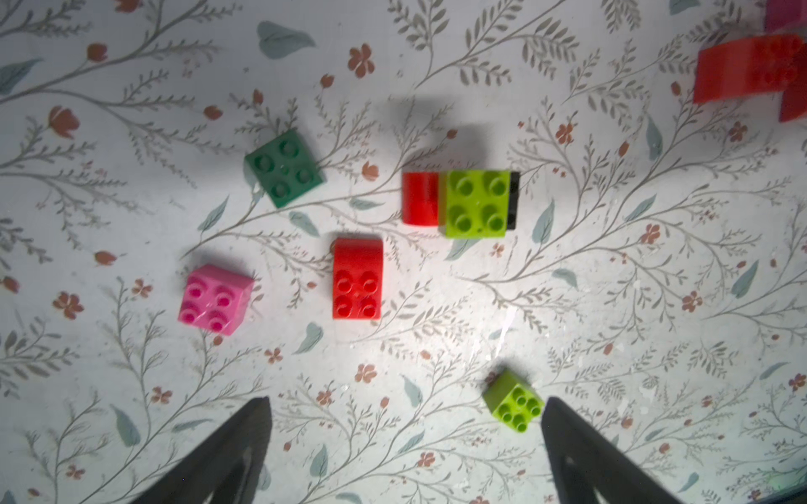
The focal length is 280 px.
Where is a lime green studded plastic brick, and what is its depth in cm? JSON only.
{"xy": [514, 403], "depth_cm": 21.5}
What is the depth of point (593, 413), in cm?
25.1
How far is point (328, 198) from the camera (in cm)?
18.5
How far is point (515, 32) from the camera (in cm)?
17.7
